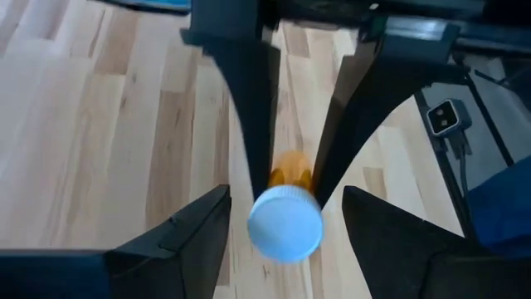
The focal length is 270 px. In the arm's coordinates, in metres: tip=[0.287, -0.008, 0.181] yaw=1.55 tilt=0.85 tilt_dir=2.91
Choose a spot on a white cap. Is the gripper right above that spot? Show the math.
White cap: at (286, 224)
Spot straight below the gripper: (292, 198)
Gap right in the picture ≈ -0.008 m
Gap up in the picture ≈ -0.014 m
Picture right, in the arm's axes = (cos(yaw), sin(yaw)) = (cos(1.55), sin(1.55)) = (0.021, 1.000)
Picture up, in the arm's axes = (-sin(yaw), cos(yaw)) = (-1.000, 0.021)
Move = gap right × picture right + gap up × picture up = -0.008 × (0.021, 1.000) + (-0.014) × (-1.000, 0.021) = (0.014, -0.008) m
Goal = tip + move = (0.287, -0.008) + (0.014, -0.008) = (0.301, -0.016) m
Distance to move = √(0.014² + (-0.008)²) = 0.016 m
Lined up (within 0.02 m)? 0.016 < 0.02, so yes
